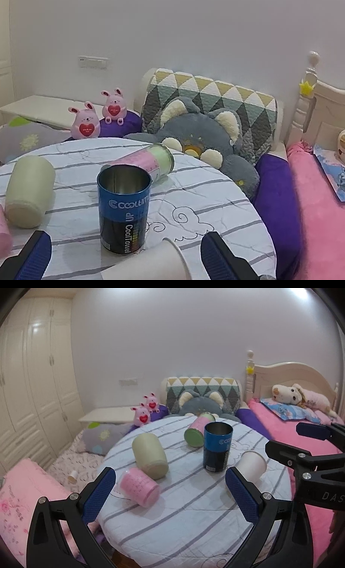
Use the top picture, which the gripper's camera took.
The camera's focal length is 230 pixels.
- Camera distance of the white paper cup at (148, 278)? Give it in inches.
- 7.8in
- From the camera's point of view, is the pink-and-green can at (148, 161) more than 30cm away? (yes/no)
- Yes
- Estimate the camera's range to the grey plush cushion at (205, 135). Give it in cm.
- 96.9cm
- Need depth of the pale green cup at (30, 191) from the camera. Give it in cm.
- 27.6cm
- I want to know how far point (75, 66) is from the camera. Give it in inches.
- 57.3in
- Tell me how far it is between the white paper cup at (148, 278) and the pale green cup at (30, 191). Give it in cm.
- 20.7cm
